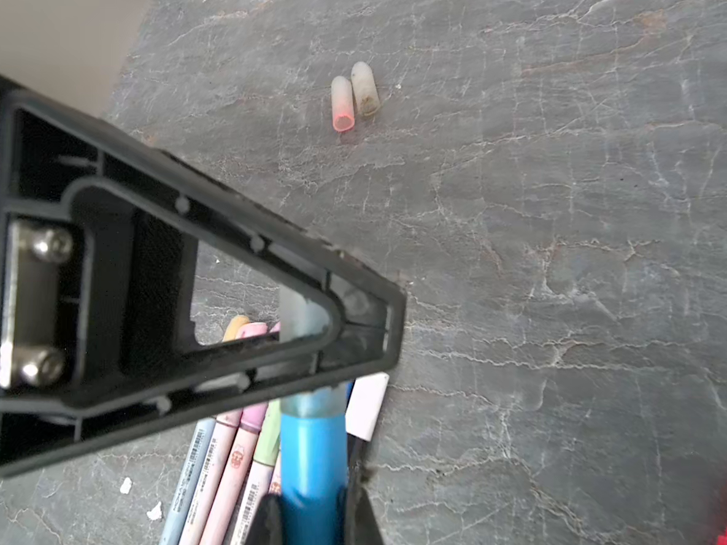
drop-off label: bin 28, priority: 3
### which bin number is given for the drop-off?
the drop-off is bin 28.

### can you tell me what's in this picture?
a black gripper part sits in front of a grey stone-look surface with a bunch of colourful pens or markers below it and two small translucent caps lying further back.

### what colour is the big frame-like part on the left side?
black

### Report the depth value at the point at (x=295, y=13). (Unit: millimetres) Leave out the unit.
390

